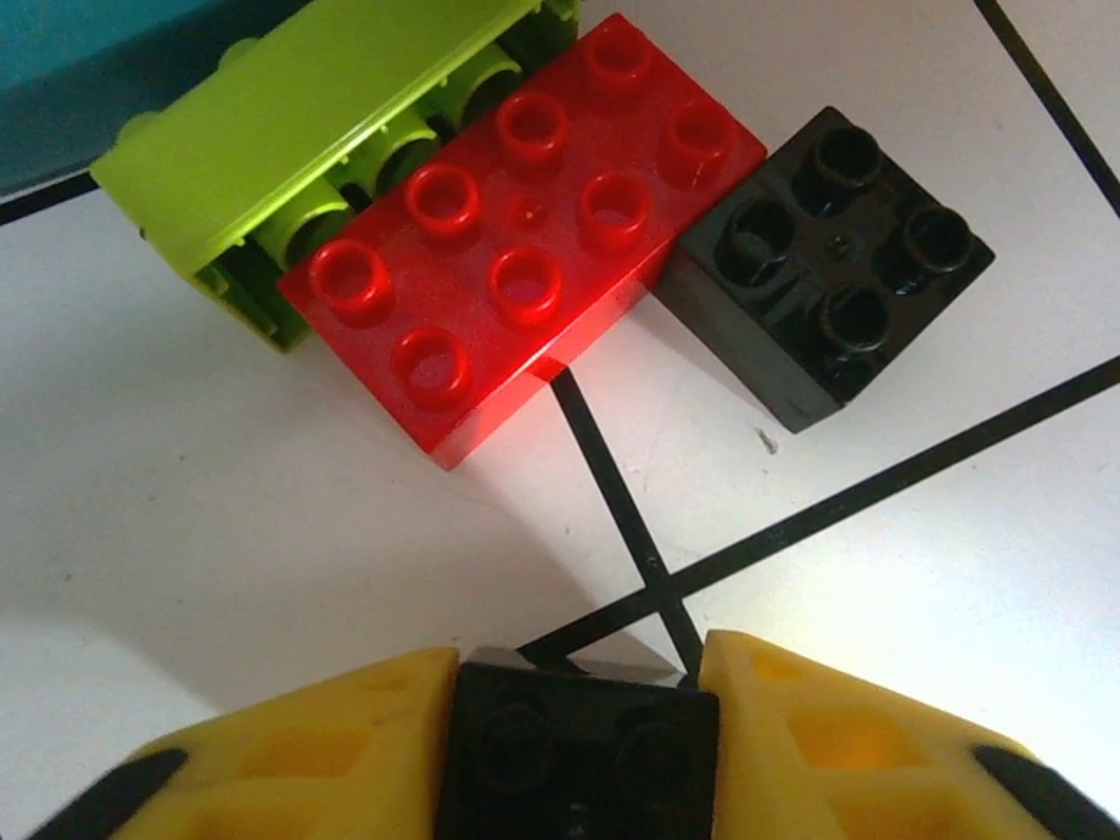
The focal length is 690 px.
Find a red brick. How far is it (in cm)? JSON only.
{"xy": [534, 235], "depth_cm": 9.2}
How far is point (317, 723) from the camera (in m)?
0.07
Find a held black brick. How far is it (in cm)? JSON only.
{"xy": [578, 753], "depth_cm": 7.8}
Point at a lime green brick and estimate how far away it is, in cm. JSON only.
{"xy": [335, 123], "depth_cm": 8.2}
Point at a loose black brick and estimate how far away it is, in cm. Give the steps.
Location: (832, 265)
Edge pixels: (739, 187), (900, 350)
Size in the image = √((900 - 739)² + (350 - 187)²) = 229 px
Physical size ≈ 3.0 cm
Depth = focal length × physical size / size in the image = 690 × 3.0 / 229 = 9.0 cm
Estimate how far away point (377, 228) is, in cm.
9.1
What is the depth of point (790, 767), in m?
0.06
